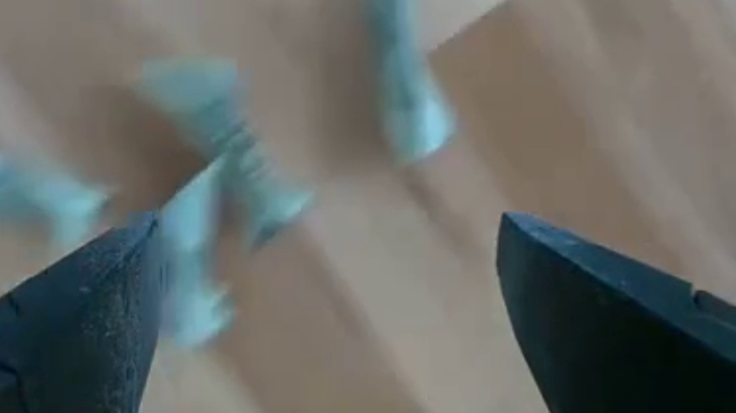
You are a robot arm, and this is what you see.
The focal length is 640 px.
The sideways correction needed to align the end effector with the paper at (192, 87) is 0.035 m to the left.
